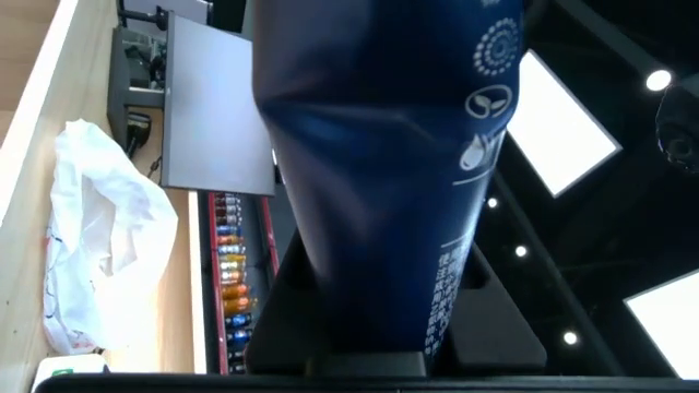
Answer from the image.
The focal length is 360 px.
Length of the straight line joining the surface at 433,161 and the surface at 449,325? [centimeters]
Looks like 3.8 centimeters.
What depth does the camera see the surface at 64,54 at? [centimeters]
It's about 42.3 centimeters away.
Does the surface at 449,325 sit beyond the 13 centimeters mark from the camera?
no
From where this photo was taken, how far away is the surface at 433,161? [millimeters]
49 millimeters from the camera.
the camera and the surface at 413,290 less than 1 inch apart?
no
